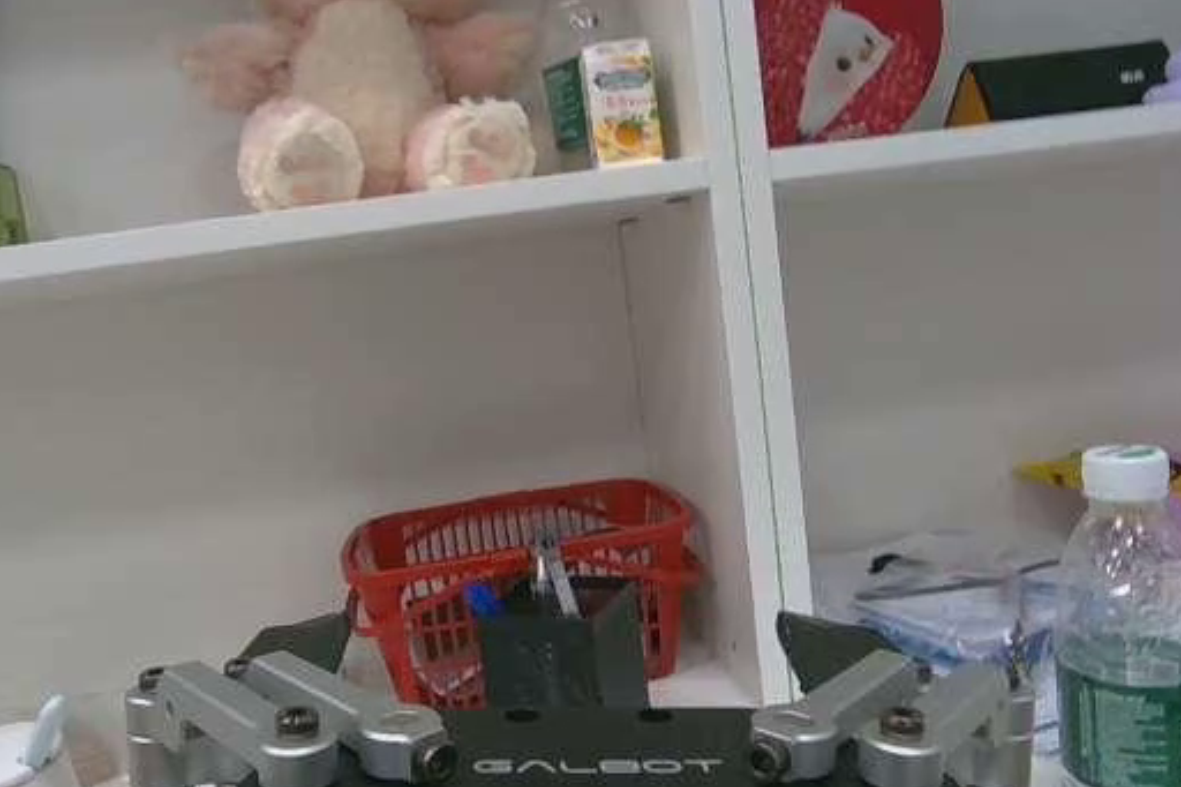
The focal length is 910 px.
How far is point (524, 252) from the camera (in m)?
0.751
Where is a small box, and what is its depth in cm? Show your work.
Pixel: (617, 70)
Opposite edges: (590, 106), (656, 98)
Size in the image = sqrt((656 - 590)^2 + (106 - 98)^2) = 66 px
Physical size ≈ 4.1 cm
Depth = focal length * physical size / size in the image = 910 * 4.1 / 66 = 56.5 cm
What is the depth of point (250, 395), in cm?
73.9
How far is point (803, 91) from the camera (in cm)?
68.4
